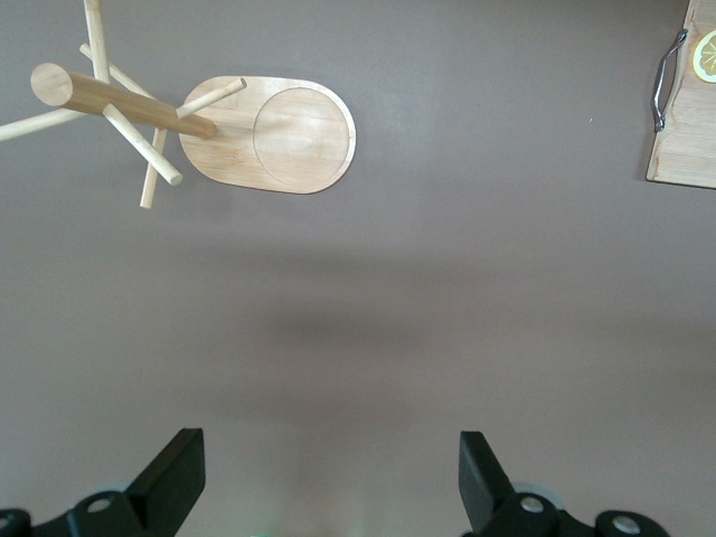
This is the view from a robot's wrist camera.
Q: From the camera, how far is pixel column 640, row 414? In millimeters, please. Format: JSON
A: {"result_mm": 644}
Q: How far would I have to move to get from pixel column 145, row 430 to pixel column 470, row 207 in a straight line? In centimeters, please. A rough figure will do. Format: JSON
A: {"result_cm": 57}
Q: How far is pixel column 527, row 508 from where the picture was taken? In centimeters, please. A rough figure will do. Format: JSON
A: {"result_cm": 10}
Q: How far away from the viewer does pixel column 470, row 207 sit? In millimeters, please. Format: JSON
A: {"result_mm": 568}
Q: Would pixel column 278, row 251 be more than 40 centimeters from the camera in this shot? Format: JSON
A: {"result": true}
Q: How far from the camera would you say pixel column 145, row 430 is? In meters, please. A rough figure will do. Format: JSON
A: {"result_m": 0.64}
